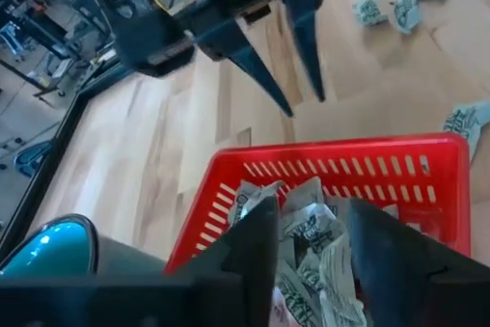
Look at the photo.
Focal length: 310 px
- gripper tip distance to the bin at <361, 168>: 7 cm
